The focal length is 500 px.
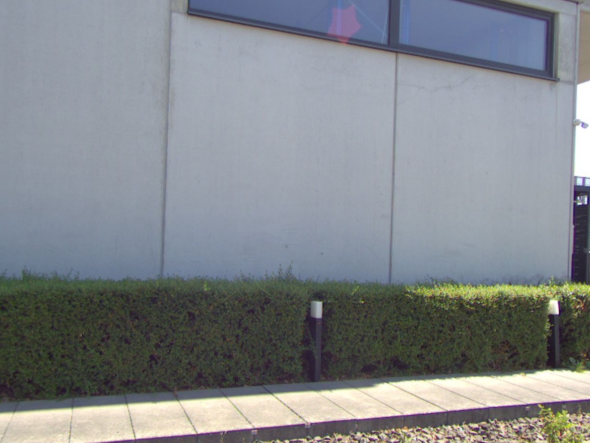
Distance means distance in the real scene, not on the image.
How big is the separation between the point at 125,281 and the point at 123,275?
54 cm

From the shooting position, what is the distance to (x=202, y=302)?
14.0 ft

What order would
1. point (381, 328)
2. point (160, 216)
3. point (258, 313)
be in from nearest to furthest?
point (258, 313) < point (381, 328) < point (160, 216)

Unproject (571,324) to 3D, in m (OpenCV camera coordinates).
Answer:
(3.17, 1.15, 6.01)

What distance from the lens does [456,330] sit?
526 cm

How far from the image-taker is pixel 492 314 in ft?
18.0

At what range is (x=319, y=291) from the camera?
15.9ft

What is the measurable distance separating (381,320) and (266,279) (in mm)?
1218

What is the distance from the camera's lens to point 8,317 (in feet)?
11.8

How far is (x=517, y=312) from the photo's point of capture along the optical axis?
18.5 ft

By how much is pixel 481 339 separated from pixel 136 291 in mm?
3622

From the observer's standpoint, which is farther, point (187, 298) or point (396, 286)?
point (396, 286)

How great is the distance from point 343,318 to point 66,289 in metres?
2.52

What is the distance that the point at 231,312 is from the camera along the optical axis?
431cm

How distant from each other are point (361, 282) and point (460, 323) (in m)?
1.11

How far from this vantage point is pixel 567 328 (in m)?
6.23

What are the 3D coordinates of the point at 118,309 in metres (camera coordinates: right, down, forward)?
(-1.45, 0.69, 3.93)

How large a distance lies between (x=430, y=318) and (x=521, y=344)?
1260 millimetres

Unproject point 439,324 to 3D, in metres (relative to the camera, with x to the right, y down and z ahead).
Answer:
(1.47, 1.02, 5.23)

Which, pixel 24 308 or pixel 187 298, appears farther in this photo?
pixel 187 298

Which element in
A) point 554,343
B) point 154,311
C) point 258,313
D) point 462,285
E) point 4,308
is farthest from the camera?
point 554,343

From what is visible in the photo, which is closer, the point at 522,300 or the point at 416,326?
the point at 416,326

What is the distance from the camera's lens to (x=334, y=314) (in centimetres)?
476
